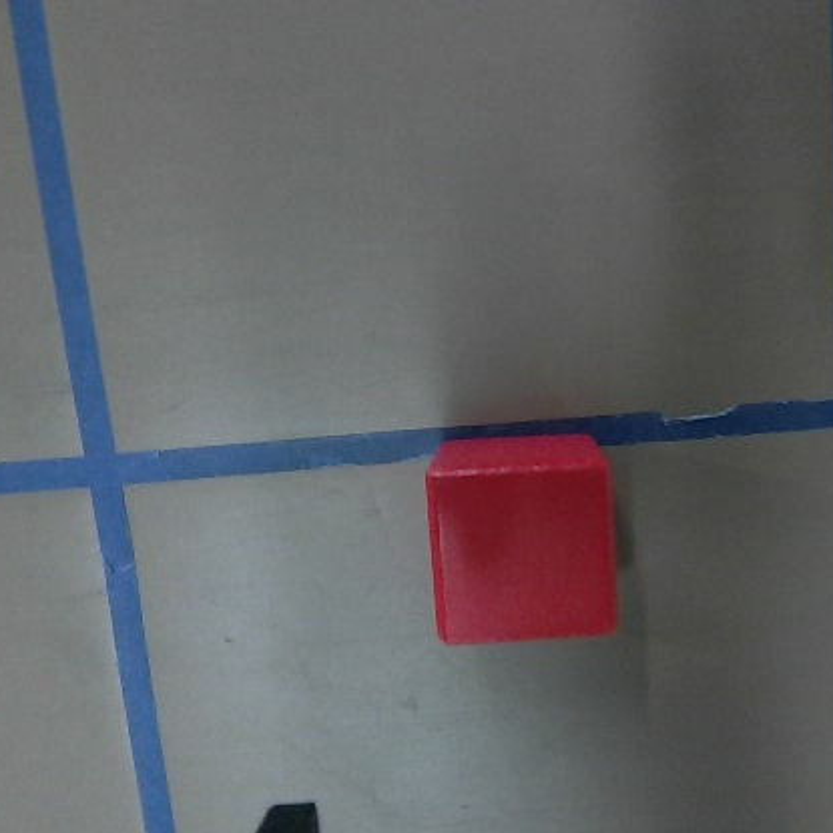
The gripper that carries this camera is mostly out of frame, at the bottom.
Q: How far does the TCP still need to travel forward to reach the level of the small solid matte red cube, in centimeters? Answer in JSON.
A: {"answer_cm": 9.0}
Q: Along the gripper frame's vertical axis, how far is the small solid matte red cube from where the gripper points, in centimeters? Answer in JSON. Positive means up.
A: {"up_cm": 4.2}
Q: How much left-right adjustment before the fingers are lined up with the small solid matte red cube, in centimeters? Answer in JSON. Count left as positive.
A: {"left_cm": 1.4}
